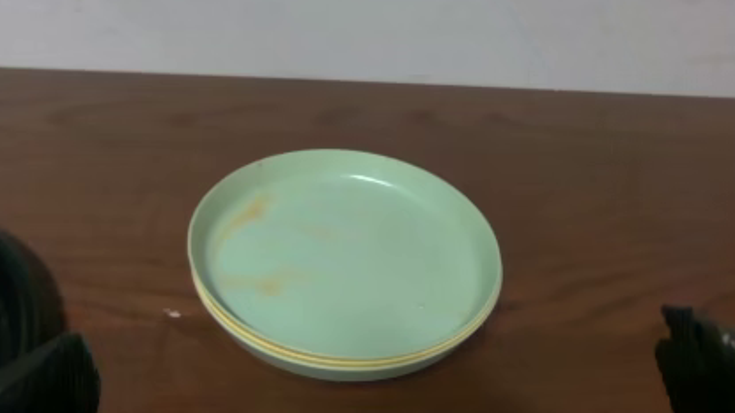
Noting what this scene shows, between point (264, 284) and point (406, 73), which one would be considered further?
point (406, 73)

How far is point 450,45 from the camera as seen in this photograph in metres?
0.577

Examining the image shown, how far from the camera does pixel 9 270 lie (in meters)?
0.315

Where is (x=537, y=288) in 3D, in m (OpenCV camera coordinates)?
(0.104, 0.049, 0.357)

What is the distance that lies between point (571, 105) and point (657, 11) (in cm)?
12.7

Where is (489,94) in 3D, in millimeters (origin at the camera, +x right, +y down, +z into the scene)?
(126, -116, 587)

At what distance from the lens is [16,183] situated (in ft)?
1.355

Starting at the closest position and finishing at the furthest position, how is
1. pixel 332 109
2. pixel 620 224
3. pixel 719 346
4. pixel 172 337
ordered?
pixel 719 346
pixel 172 337
pixel 620 224
pixel 332 109

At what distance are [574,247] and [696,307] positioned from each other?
0.079 m

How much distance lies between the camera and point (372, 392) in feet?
0.947

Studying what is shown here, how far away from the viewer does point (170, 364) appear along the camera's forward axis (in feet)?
0.964

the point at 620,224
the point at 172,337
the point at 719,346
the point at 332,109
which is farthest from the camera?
the point at 332,109

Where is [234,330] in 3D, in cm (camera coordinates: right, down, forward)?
(-6.5, 6.0, 28.7)

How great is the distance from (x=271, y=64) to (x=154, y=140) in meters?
0.164

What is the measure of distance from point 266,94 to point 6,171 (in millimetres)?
231

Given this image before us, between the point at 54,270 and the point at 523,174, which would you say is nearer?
the point at 54,270

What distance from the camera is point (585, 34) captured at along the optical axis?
0.576 metres

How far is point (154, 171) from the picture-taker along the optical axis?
1.429ft

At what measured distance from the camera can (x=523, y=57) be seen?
23.16 inches

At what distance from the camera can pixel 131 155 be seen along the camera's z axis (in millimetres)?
450

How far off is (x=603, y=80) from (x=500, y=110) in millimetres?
139

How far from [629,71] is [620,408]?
0.426m

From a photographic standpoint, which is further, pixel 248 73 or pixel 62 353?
pixel 248 73
